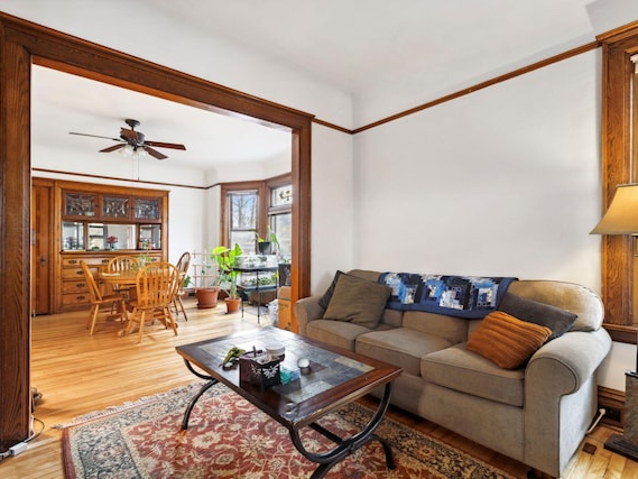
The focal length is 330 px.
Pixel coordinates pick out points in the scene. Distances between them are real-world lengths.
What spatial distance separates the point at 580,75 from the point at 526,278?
148 cm

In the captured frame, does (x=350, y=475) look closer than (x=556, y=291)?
Yes

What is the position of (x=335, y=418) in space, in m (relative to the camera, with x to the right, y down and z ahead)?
(0.11, 1.16, 2.10)

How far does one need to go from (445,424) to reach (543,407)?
0.55 metres

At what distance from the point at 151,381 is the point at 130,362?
589 millimetres

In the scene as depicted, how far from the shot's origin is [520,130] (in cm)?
250

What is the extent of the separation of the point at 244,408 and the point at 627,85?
3.28 metres

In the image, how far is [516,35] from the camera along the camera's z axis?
7.99 ft

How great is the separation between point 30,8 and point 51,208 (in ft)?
14.3

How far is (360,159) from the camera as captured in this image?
373 centimetres

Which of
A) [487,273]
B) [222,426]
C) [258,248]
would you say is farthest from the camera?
[258,248]

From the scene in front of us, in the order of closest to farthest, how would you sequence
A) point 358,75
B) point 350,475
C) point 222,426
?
point 350,475, point 222,426, point 358,75

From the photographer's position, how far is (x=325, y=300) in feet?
9.97

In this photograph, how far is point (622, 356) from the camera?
2030mm

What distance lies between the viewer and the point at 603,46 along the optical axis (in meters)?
2.10

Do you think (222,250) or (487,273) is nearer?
(487,273)

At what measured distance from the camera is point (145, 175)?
6.28m

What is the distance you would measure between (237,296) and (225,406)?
3829mm

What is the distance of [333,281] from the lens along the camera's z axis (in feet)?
10.7

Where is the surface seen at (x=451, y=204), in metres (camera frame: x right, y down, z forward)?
(1.20, -0.32, 2.92)

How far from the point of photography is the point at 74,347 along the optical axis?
361 centimetres

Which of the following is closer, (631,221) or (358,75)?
(631,221)

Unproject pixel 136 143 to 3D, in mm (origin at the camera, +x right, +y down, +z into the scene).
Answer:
(-2200, -1164, 3987)
